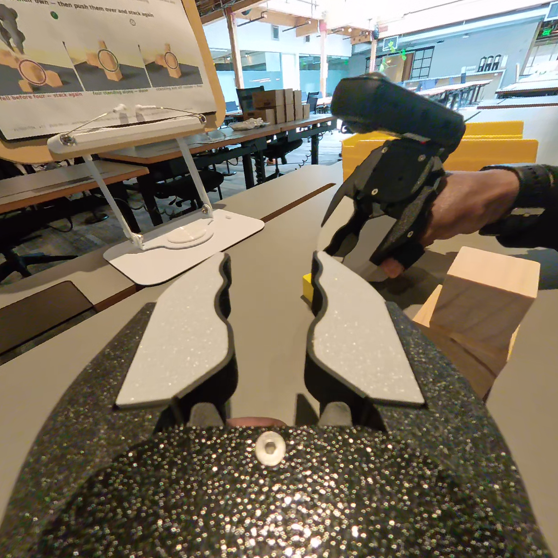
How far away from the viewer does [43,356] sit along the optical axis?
0.234 meters

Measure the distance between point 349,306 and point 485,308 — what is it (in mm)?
104

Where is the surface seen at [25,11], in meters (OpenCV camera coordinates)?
(-0.263, -0.277, 0.254)

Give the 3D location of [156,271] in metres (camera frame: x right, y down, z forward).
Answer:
(-0.165, -0.011, 0.336)

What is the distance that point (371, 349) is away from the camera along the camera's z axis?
0.077 m

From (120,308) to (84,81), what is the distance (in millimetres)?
276

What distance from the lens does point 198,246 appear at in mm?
387

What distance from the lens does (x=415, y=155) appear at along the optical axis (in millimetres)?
214

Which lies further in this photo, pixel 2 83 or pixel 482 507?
pixel 2 83

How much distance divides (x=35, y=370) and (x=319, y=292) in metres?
0.272

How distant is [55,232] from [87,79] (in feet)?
10.627

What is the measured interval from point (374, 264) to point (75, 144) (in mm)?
358

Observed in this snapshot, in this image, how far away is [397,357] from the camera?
75 millimetres

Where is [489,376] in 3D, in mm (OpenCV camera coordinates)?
(126, 58, 155)

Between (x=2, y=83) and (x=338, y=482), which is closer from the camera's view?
(x=338, y=482)

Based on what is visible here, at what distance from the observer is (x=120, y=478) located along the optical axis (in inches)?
1.78

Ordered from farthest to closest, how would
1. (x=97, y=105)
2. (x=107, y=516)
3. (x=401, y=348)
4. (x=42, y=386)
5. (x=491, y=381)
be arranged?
(x=97, y=105)
(x=42, y=386)
(x=491, y=381)
(x=401, y=348)
(x=107, y=516)

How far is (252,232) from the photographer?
0.413m

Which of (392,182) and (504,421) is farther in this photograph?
(392,182)

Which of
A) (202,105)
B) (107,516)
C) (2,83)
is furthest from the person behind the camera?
(202,105)

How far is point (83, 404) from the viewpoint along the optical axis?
6.0cm

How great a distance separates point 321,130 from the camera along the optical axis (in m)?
2.666

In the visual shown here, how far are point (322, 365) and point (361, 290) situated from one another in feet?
0.137
